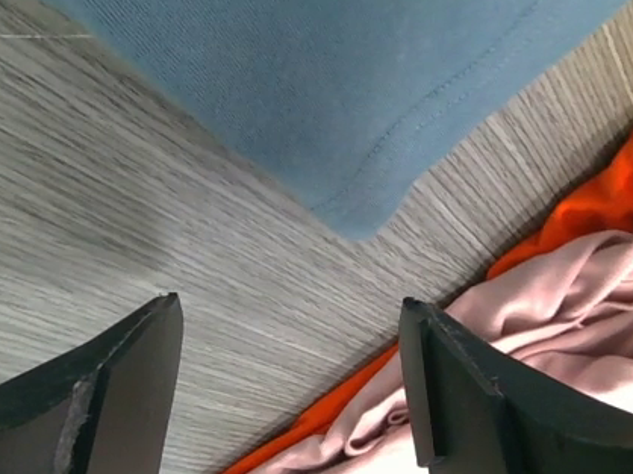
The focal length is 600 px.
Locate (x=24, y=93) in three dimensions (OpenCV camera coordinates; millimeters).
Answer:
(-58, -29, 116)

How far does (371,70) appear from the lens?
0.144m

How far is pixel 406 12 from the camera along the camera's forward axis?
5.44 inches

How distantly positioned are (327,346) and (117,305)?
0.273 feet

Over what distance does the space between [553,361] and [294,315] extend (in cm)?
9.5

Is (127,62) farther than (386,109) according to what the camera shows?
No

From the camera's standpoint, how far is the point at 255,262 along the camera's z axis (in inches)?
6.87

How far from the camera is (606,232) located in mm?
197

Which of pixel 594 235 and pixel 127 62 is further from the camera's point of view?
pixel 594 235

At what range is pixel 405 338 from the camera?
14.6 cm

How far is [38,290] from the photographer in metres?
0.149

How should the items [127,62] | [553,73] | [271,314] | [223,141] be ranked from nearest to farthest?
[127,62] → [223,141] → [553,73] → [271,314]

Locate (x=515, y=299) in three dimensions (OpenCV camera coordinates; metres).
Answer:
(0.069, 0.022, 0.207)

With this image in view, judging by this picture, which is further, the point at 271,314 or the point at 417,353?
the point at 271,314

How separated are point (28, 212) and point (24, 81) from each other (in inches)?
1.28

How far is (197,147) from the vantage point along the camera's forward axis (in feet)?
0.461

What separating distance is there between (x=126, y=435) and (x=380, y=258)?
11.4cm

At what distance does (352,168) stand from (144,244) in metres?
0.059

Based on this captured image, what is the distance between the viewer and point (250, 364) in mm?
207

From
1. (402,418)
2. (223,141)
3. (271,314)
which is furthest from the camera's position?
(402,418)

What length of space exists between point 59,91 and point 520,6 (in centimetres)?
11.2

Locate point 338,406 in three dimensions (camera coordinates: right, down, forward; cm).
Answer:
(0.9, 6.7, 23.5)

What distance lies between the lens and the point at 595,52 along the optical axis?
0.568ft
